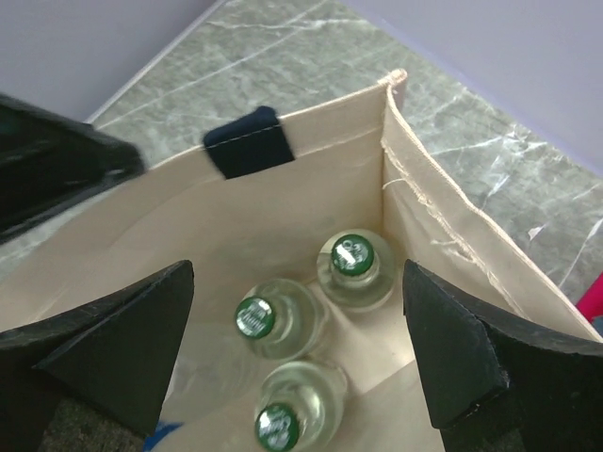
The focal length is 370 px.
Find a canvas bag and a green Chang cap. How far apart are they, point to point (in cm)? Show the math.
Canvas bag: at (361, 171), depth ≈ 21.3 cm
Green Chang cap: at (254, 317), depth ≈ 23.1 cm
Offset in the image plane ≈ 10.9 cm
Depth offset = 23.1 - 21.3 = 1.8 cm
Total distance = sqrt(offset in the image plane^2 + depth offset^2) = sqrt(10.9^2 + 1.8^2) = 11.0 cm
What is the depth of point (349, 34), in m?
0.478
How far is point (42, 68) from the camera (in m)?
0.466
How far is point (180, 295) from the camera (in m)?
0.134
